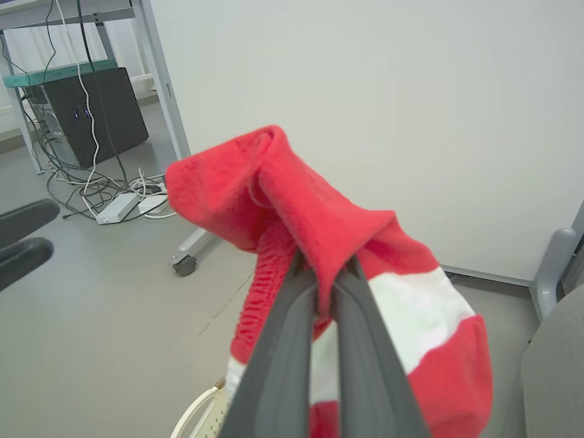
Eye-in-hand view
From where the camera stands, is pixel (36, 218) or pixel (214, 205) closer? Use a full sentence.
Of the two, pixel (36, 218) and pixel (214, 205), the one nearest the camera is pixel (214, 205).
Distance between pixel (35, 377) and pixel (368, 117) please
Tell me briefly.
As the crow flies, pixel (35, 377) to pixel (368, 117) is 36.5 in.
Does pixel (47, 156) or pixel (385, 142) sit farther from the camera? Use a full sentence.
Comparing pixel (47, 156) with pixel (385, 142), the object at greater depth is pixel (47, 156).
If I'm looking through this camera, how far away is pixel (533, 100)? Tell me briefly.
The depth of pixel (533, 100) is 18.3 in.
Find the distance between pixel (368, 117) and the camera. Tell me briefly.
Judging by eye, pixel (368, 117) is 24.1 in from the camera.
Give me the depth of pixel (35, 377). Tell me briefly.
Measured from the camera, pixel (35, 377) is 27.3 in away.
How much is the distance from pixel (36, 218) to pixel (533, 100)? Tell me briefly.
The distance separating pixel (36, 218) and pixel (533, 100) is roughly 26.0 in.
